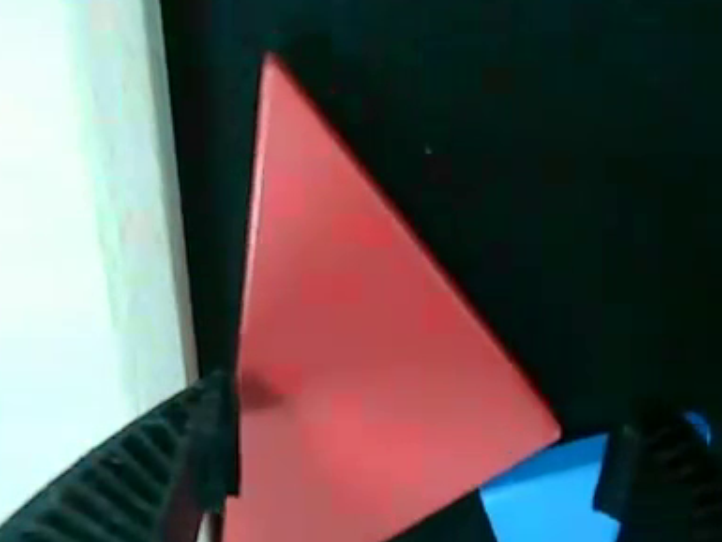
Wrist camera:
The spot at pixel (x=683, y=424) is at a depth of 11.8 cm.
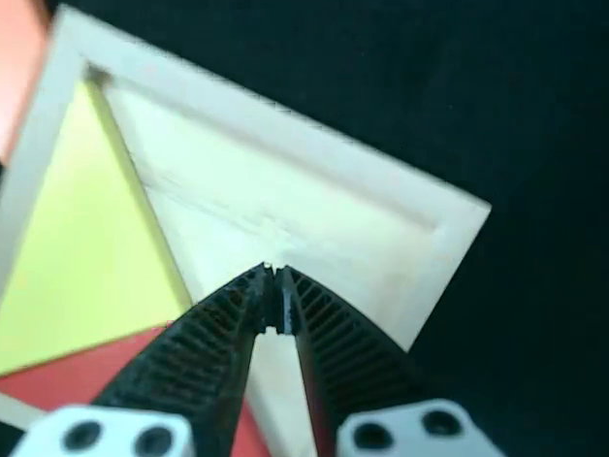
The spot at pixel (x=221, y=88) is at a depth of 12.0 cm.
